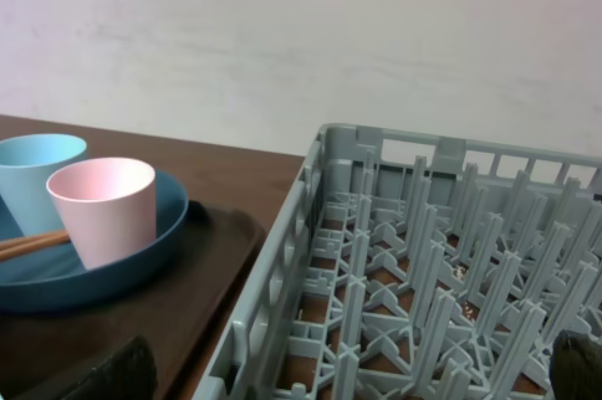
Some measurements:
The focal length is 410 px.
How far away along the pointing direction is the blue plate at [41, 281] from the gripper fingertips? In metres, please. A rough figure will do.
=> The forward offset of the blue plate at [41, 281] from the gripper's fingertips along the gripper's axis is 0.15 m.
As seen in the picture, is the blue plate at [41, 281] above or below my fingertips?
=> The blue plate at [41, 281] appears above the fingertips in the picture.
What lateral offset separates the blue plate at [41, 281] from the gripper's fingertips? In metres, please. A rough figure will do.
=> The left/right gap between the gripper fingers and the blue plate at [41, 281] measures 0.20 m left.
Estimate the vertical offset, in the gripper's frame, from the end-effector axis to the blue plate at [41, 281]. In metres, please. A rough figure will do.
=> In the gripper frame, the vertical correction needed to align with the blue plate at [41, 281] is 0.08 m down.
